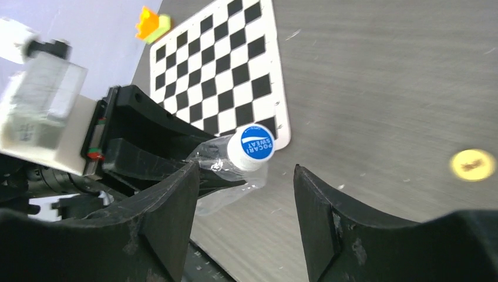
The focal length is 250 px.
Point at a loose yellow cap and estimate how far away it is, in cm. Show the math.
Pixel: (473, 164)
Endpoints: (472, 148), (472, 181)
Size in the image = 181 - 148 = 33 px
True size ≈ 3.1 cm
Depth = focal length · true size / size in the image = 250 · 3.1 / 33 = 23.5 cm
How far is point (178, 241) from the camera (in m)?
0.108
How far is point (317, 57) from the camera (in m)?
0.363
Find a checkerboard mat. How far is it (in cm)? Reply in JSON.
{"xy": [223, 70], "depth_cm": 46.3}
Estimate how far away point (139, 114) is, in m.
0.197
